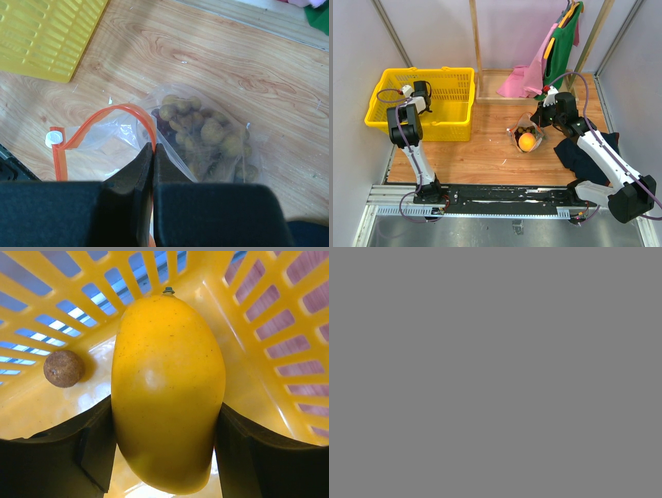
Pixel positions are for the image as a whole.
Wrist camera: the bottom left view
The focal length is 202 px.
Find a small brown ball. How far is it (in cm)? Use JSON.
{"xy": [63, 368], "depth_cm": 13.8}
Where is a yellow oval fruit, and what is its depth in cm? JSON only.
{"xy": [167, 380], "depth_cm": 9.2}
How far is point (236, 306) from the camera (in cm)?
13.8
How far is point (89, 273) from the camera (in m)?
0.097
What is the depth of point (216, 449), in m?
0.129
